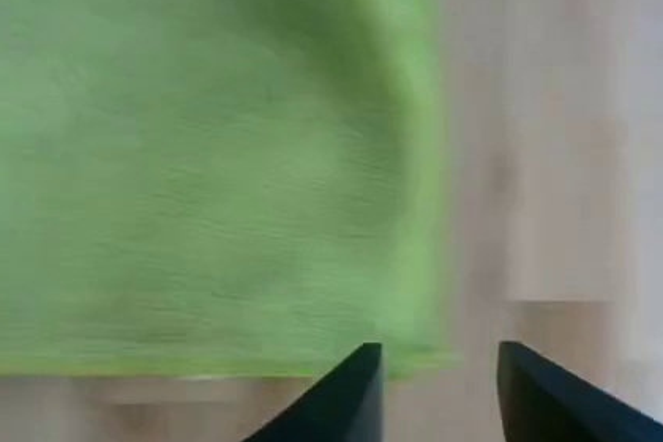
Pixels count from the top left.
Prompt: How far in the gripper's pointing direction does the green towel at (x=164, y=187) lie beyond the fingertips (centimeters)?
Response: 4.8

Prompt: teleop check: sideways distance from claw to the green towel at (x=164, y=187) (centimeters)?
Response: left: 7.6

